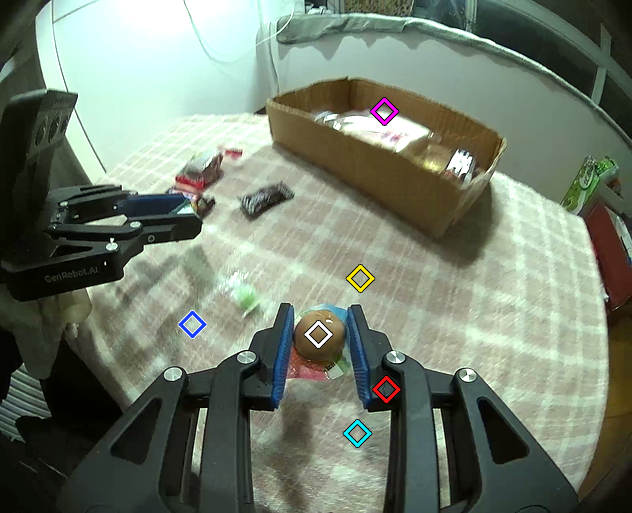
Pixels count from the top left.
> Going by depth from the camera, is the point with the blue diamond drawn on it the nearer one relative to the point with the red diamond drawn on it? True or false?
false
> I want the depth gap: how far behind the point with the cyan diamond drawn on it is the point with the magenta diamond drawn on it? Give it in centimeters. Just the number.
15.9
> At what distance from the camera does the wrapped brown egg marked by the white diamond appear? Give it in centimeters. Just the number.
10.9
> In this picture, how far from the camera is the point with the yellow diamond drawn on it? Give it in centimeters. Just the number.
17.8
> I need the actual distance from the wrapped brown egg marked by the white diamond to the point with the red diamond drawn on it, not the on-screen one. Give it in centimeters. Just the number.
4.7
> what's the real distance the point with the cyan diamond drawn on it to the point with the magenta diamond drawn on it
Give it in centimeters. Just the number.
33.3
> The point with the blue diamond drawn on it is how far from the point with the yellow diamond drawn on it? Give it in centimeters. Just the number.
13.2
